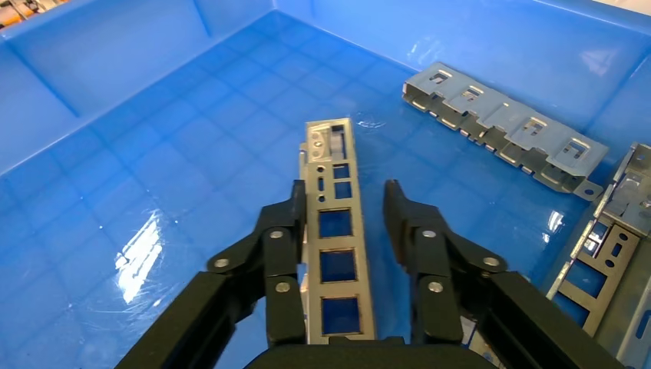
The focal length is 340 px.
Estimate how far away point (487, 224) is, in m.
0.171
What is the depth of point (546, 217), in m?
0.169
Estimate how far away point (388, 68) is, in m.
0.244
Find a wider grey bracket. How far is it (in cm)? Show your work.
Pixel: (539, 145)
Endpoints: (407, 80), (590, 173)
Apparent size = sqrt((590 - 407)**2 + (173 - 80)**2) = 205 px
True size ~ 11.0 cm
Distance from the camera = focal length * true size / apparent size = 340 * 11.0 / 205 = 18.2 cm
